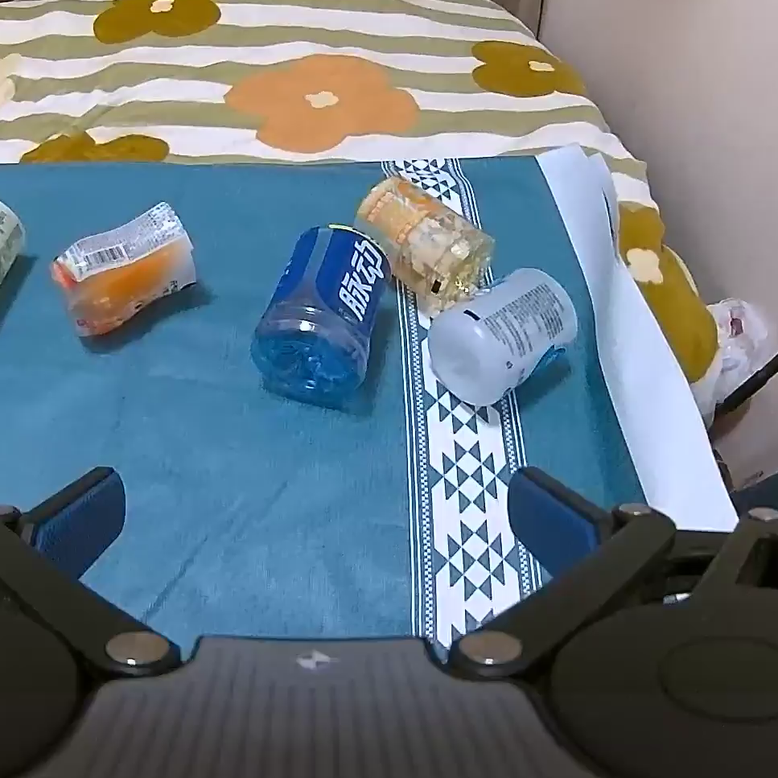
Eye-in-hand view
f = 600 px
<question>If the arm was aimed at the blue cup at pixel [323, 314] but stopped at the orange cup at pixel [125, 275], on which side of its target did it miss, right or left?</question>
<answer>left</answer>
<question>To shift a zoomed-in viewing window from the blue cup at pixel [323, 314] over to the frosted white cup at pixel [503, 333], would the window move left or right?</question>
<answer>right</answer>
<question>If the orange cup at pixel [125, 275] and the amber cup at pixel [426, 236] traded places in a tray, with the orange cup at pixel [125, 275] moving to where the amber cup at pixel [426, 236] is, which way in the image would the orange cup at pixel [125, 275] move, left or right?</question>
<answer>right</answer>
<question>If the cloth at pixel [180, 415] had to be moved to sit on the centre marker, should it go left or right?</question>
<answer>right</answer>
